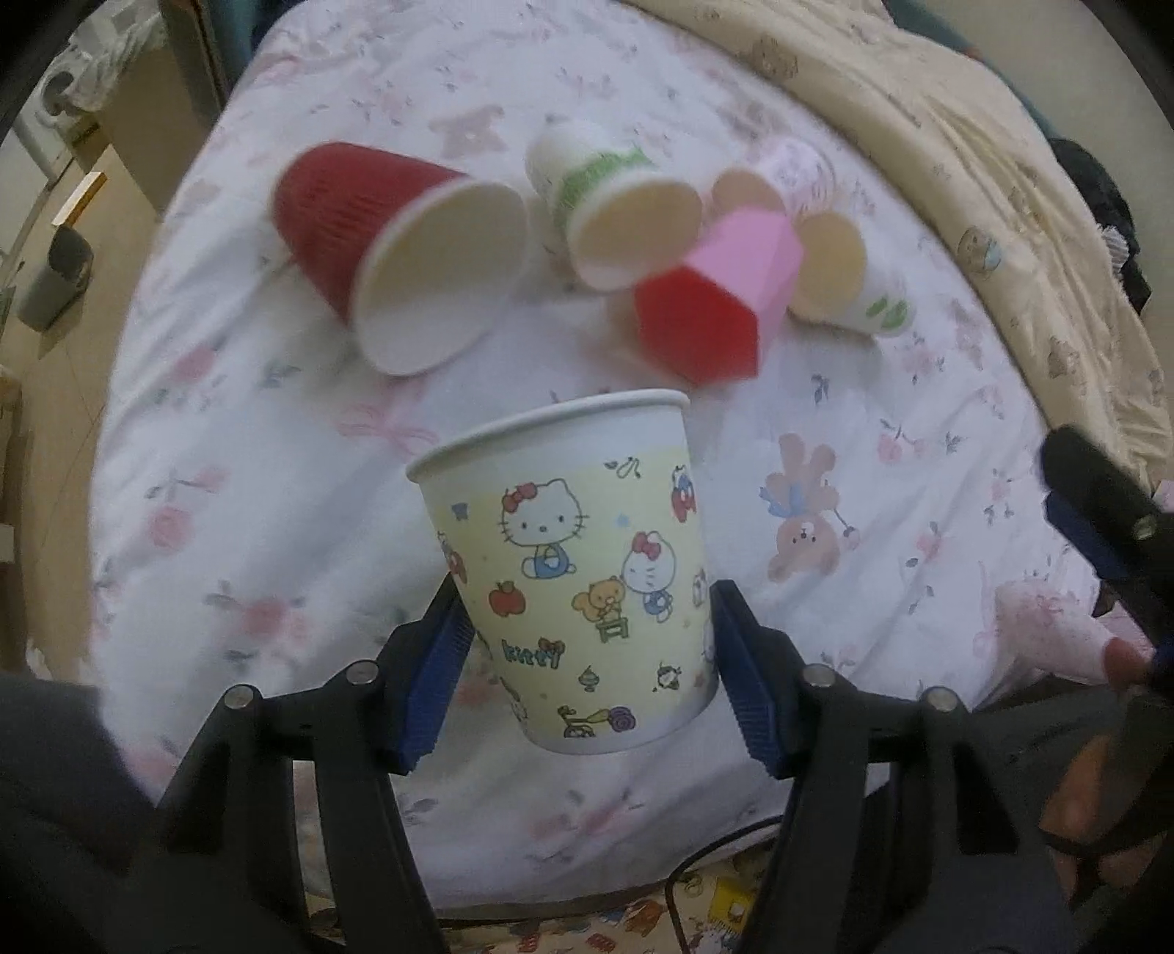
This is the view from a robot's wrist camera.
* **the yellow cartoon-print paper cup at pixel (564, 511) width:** 2 inches
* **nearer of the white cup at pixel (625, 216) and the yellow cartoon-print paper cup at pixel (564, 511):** the yellow cartoon-print paper cup
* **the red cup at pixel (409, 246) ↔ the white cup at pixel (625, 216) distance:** 4 inches
